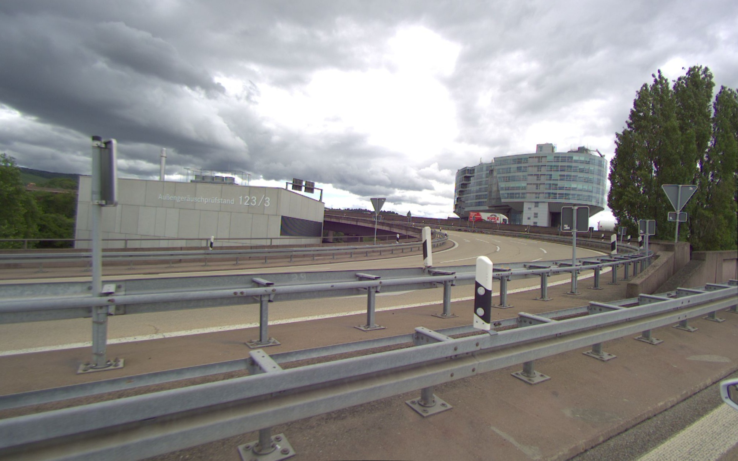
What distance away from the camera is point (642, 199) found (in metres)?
30.2

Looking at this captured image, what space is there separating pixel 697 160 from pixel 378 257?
34.3 meters

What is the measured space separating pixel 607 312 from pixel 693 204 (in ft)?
134

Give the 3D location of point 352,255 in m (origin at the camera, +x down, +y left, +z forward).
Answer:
(1.16, 1.04, 20.52)

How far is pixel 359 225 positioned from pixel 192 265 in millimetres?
63894

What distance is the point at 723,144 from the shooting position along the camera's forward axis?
36043mm

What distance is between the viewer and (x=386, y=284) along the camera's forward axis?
522 centimetres

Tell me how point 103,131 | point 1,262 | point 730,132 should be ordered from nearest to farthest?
1. point 103,131
2. point 1,262
3. point 730,132

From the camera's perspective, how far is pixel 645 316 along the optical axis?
14.6 ft

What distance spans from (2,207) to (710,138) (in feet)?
269

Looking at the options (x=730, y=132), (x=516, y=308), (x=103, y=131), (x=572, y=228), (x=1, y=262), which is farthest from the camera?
(x=730, y=132)

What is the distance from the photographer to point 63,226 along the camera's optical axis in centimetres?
7747

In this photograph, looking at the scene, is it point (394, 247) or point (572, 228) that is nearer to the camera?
point (572, 228)

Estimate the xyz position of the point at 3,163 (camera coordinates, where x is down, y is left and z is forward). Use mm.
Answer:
(-8069, 44510, 45764)

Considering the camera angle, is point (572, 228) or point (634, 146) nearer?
point (572, 228)

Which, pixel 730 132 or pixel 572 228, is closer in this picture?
pixel 572 228

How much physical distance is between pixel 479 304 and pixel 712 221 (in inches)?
1609

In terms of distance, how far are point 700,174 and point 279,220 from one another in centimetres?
4868

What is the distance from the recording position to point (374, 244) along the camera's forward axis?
22.3 meters

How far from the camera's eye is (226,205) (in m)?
56.9

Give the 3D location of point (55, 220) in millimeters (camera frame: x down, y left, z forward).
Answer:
(-2558, 66585, 79741)

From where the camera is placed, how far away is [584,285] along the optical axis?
344 inches

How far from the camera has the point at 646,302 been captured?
437 centimetres
